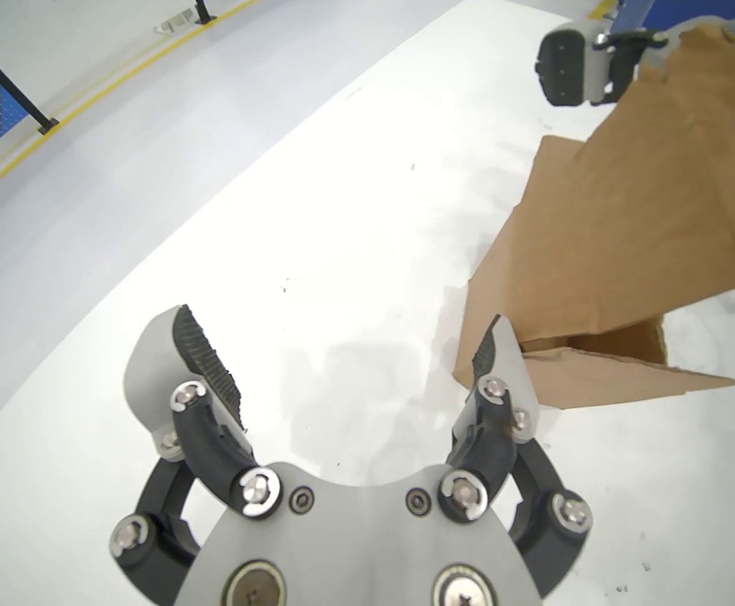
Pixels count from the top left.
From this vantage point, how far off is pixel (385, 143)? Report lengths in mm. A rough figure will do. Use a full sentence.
Looking through the camera, pixel (385, 143) is about 289 mm away.
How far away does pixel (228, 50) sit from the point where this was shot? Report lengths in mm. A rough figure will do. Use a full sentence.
Pixel (228, 50) sits 1680 mm from the camera.
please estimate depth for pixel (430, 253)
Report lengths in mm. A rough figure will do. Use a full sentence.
In camera coordinates, pixel (430, 253) has a depth of 234 mm.
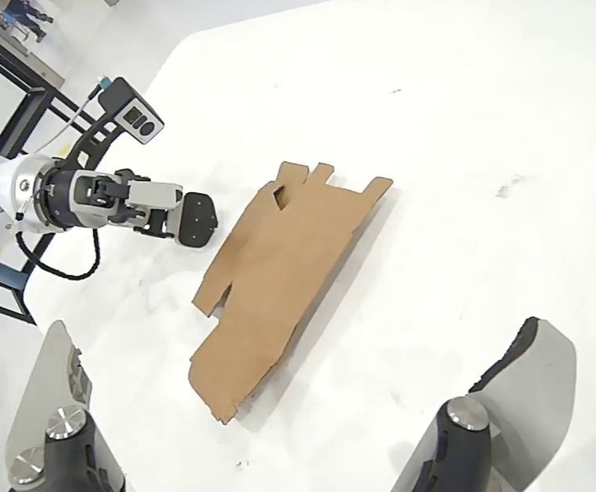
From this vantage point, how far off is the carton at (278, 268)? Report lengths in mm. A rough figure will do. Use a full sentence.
Looking through the camera, the carton at (278, 268) is about 338 mm away.
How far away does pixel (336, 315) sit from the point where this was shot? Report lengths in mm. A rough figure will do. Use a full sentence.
Pixel (336, 315) sits 306 mm from the camera.
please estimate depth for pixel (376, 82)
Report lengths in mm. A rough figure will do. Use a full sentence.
In camera coordinates, pixel (376, 82) has a depth of 417 mm.
